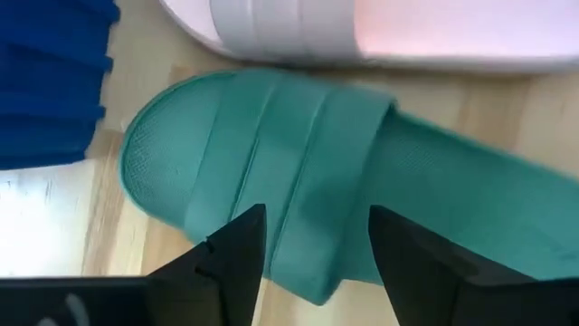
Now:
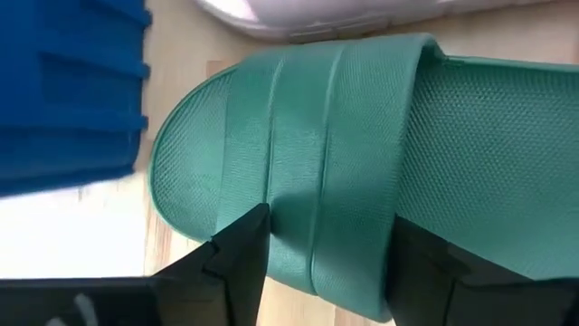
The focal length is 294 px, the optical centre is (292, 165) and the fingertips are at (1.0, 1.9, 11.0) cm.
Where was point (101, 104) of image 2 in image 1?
[61, 93]
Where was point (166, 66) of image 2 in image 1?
[129, 62]
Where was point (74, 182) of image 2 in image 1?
[23, 165]
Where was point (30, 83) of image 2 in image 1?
out of view
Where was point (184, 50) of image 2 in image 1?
[149, 50]
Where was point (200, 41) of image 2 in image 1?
[165, 45]
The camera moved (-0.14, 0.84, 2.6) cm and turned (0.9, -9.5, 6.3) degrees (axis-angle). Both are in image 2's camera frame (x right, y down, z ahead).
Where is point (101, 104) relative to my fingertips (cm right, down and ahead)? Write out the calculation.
Same point in image 1: (61, 93)
Lens distortion: small
Without the rotation = (61, 93) rotated by (-0.9, 9.5, -6.3) degrees = (126, 126)
Shift in x = 126 − 101 = 25 px
Pixels from centre = 126 − 292 = -166 px
Depth = (focal length × move right − pixels from centre × move ahead) / shift = (294 × (-0.14) − (-166) × 2.6) / 25 = (-41.16 − (-431.6)) / 25 = 390.44 / 25 = 15.6 cm
Right of the camera = (x − centre x) × depth / focal length = (101 − 292) × 15.6 / 294 = -10.1 cm
Down from the camera = (y − centre y) × depth / focal length = (104 − 165) × 15.6 / 294 = -3.2 cm
Offset = (right, down, depth) − fingertips = (-10.1, -3.2, 15.6) − (1.0, 1.9, 11.0) = (-11.1, -5.1, 4.6) cm
Is that point where the fingertips would close? no
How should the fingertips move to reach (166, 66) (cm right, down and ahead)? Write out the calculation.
Same point in image 1: (129, 62)
Lens distortion: small
Without the rotation = (129, 62) rotated by (-0.9, 9.5, -6.3) degrees = (179, 89)
Shift in y = 89 − 66 = 23 px
Pixels from centre = 89 − 165 = -76 px
Depth = (focal length × move down − pixels from centre × move ahead) / shift = (294 × 0.84 − (-76) × 2.6) / 23 = (246.96 − (-197.6)) / 23 = 444.56 / 23 = 19.3 cm
Right of the camera ≈ -8.4 cm
Down from the camera ≈ -6.6 cm
Offset = (right, down, depth) − fingertips = (-8.4, -6.6, 19.3) − (1.0, 1.9, 11.0) = (-9.4, -8.5, 8.3) cm
Is that point where the fingertips would close? no
